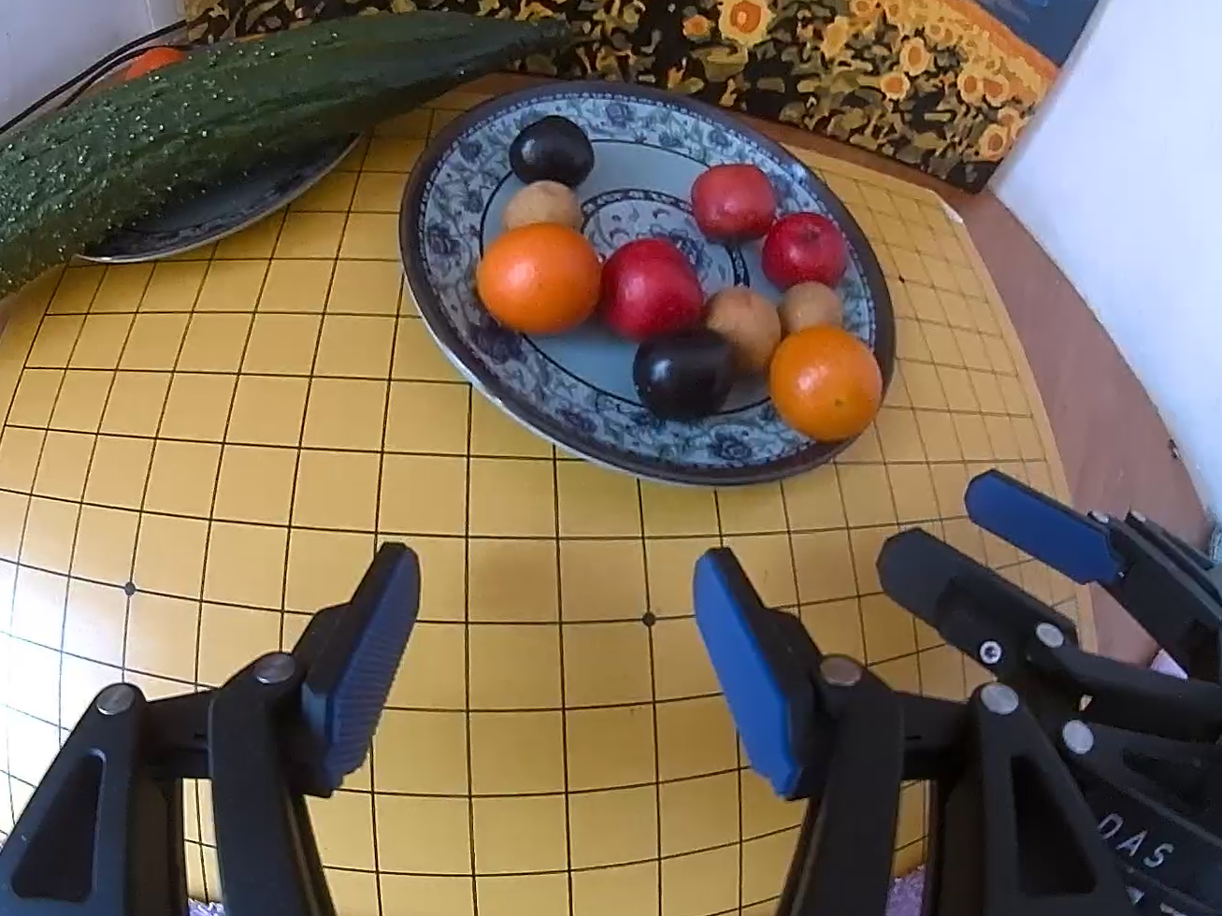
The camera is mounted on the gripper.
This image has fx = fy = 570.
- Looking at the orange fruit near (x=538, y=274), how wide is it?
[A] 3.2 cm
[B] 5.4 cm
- A
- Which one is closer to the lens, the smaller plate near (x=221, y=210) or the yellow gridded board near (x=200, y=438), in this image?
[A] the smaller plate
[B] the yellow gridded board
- B
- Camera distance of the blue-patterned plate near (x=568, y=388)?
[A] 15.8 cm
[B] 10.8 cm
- A
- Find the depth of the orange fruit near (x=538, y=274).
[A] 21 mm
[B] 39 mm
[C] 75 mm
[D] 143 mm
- D
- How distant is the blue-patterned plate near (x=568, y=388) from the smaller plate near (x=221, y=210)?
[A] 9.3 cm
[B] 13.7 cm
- B
